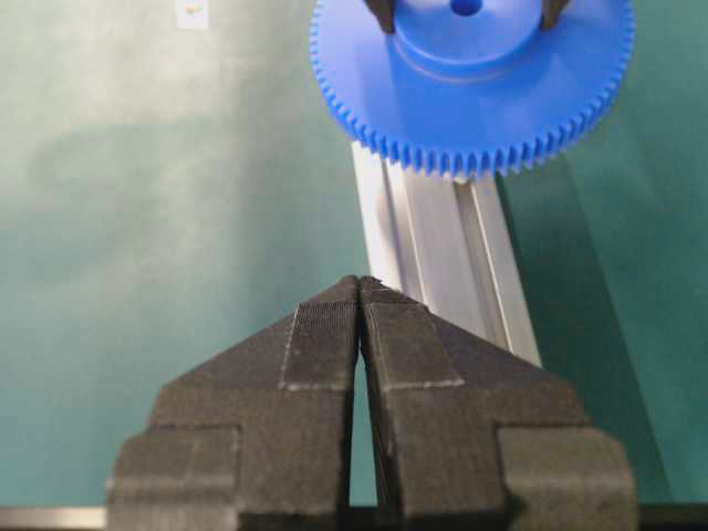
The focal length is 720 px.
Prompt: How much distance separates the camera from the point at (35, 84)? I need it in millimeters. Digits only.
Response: 388

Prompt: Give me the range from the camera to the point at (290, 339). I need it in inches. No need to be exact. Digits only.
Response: 4

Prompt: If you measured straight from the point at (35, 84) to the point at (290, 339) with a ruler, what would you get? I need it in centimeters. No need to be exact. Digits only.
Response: 34

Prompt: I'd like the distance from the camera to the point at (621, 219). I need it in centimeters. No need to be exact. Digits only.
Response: 33

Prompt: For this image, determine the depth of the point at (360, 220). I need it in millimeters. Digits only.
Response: 337

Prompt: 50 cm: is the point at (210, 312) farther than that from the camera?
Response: No.

